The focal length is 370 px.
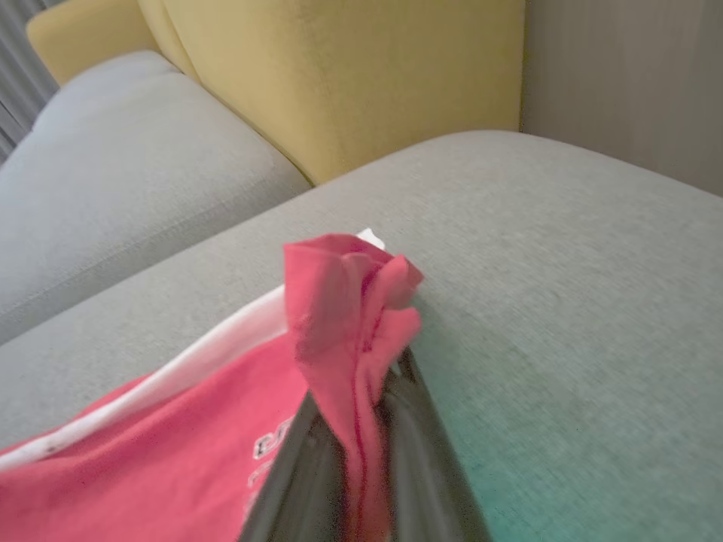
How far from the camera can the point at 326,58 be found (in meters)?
0.395

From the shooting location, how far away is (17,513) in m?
0.126

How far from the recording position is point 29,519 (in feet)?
0.409

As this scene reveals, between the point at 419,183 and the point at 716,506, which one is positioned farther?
the point at 419,183

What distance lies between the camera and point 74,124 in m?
0.880

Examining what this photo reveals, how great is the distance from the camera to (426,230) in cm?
24.3

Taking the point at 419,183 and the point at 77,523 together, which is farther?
the point at 419,183

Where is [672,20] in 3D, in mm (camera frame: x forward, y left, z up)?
(365, -304, 246)

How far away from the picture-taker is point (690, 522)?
10.4cm

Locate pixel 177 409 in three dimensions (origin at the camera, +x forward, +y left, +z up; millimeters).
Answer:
(142, 72, -54)

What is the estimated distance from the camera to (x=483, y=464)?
12.9cm

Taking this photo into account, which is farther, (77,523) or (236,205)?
(236,205)

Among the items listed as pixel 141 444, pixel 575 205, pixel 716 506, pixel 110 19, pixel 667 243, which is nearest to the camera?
pixel 716 506

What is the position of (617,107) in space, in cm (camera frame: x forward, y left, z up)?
(43.9, -29.7, 19.1)

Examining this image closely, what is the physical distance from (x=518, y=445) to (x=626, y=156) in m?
0.461

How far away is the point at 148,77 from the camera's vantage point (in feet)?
3.827

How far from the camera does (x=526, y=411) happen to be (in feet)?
0.461

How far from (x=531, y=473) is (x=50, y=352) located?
298 mm

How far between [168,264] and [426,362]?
0.237 metres

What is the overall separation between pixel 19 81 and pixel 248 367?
11.894ft

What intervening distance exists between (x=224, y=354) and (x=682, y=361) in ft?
0.623

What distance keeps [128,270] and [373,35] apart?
1.213ft

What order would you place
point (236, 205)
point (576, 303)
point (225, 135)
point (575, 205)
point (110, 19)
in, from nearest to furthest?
point (576, 303) → point (575, 205) → point (236, 205) → point (225, 135) → point (110, 19)
